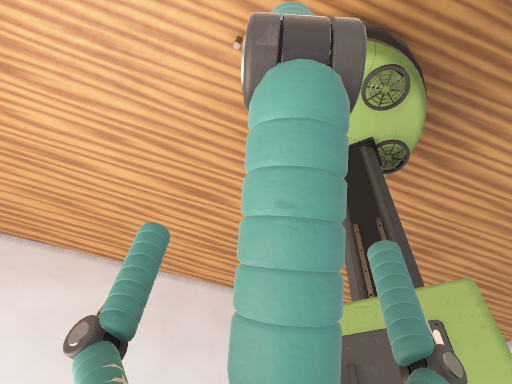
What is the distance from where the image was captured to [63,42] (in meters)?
1.19

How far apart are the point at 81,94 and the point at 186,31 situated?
506mm

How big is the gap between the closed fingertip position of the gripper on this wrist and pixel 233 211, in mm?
1549

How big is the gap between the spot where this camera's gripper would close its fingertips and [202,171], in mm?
1418

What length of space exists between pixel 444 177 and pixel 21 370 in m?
2.02

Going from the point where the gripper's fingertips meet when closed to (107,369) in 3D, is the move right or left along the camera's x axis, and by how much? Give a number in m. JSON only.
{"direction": "left", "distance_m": 0.050}

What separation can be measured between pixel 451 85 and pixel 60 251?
2.08 meters

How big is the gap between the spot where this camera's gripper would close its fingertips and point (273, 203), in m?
0.09

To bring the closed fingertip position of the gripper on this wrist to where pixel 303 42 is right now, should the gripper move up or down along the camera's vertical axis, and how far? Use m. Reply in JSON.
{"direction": "up", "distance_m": 0.018}

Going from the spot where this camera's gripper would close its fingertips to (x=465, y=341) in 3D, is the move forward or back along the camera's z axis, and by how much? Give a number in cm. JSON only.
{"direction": "forward", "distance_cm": 28.0}

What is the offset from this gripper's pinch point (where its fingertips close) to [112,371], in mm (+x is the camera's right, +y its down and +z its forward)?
(-49, 53, -33)

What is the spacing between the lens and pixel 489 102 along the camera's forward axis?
1.24 metres

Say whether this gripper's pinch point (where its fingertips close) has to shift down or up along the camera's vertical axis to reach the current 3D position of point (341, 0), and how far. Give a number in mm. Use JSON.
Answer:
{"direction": "up", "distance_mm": 598}

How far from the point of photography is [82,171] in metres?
1.57

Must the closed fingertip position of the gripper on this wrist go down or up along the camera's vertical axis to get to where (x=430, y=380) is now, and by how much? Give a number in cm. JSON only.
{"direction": "down", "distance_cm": 5.8}

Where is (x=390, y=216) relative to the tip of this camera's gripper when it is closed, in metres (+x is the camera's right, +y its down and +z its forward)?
(0.328, 0.062, 0.709)

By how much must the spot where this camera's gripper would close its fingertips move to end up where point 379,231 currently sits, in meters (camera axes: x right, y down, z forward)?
(0.291, 0.097, 0.683)

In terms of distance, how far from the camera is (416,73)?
997 mm

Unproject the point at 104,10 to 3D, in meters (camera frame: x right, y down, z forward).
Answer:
(-0.502, -0.602, 1.118)

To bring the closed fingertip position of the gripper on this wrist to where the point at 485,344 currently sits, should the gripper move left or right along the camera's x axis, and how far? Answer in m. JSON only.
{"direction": "right", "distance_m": 0.265}
